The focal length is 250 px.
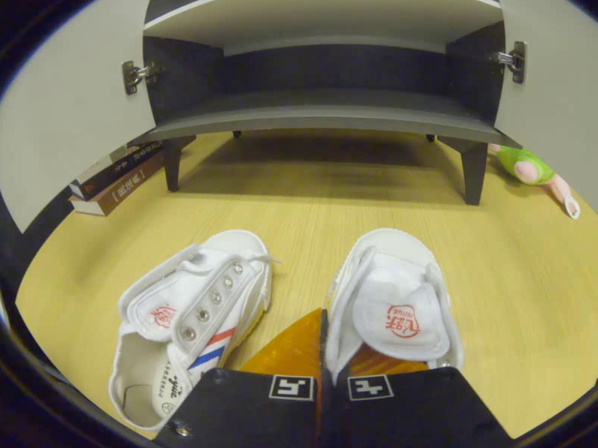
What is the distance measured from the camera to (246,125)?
233 mm

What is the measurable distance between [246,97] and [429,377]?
45.3cm

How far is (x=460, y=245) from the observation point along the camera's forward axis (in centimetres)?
21.5

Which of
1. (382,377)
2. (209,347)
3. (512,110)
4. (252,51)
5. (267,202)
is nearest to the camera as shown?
(382,377)

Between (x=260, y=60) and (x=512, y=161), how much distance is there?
543 millimetres

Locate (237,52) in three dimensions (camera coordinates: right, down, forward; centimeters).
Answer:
(-15.5, -42.2, 38.8)

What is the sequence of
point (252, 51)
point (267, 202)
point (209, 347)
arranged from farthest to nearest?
point (252, 51)
point (267, 202)
point (209, 347)

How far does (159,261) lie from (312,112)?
0.253m

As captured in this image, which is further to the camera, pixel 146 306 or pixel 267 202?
pixel 267 202

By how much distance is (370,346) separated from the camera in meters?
0.096

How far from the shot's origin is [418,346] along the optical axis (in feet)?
0.307

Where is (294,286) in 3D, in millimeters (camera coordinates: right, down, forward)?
(-5, 62, 205)

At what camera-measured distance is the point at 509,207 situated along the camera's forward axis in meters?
0.247

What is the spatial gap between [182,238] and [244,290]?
157 millimetres

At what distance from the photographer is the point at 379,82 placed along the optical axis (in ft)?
1.261

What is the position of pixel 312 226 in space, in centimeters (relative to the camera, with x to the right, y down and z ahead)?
(1.4, 0.3, 26.5)

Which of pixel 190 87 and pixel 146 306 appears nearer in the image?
pixel 146 306

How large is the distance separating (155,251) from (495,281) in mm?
376

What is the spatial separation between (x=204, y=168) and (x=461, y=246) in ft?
1.402

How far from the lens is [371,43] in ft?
1.078

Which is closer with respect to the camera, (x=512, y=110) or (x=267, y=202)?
(x=512, y=110)

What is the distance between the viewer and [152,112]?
25.6 centimetres

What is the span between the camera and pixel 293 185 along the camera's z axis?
0.335 meters
